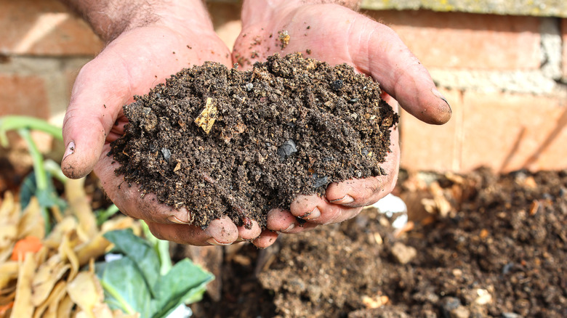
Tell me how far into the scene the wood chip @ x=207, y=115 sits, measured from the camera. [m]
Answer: 0.385 m from the camera.
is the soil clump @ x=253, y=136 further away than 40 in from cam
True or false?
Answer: false
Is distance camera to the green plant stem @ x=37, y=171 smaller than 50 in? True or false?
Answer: true
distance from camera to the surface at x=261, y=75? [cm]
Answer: Maybe 40.8 cm.
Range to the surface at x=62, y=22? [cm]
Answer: It's 63.2 cm away.
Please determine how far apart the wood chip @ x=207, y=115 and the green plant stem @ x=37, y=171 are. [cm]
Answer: I'd say 26.8 cm.
